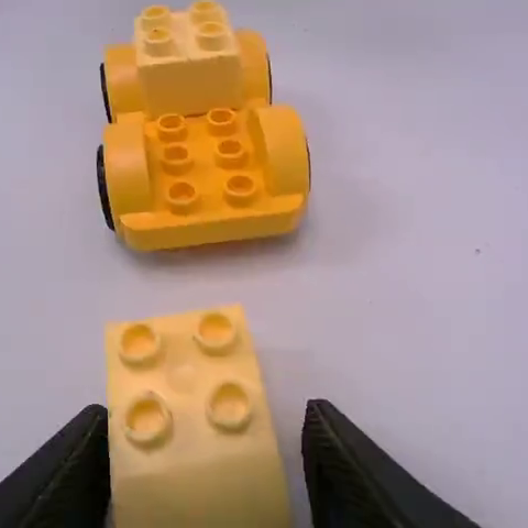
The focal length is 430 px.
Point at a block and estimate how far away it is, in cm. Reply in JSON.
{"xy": [196, 462], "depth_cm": 7.8}
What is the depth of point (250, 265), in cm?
13.1
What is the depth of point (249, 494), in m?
0.08
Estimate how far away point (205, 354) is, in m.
0.09
